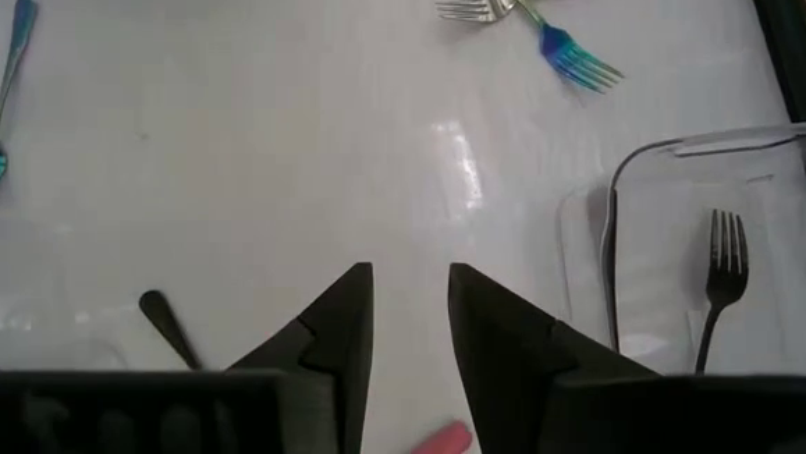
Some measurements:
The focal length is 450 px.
### Looking at this frame, how far are the fingertips from the black fork?
Approximately 32.6 centimetres.

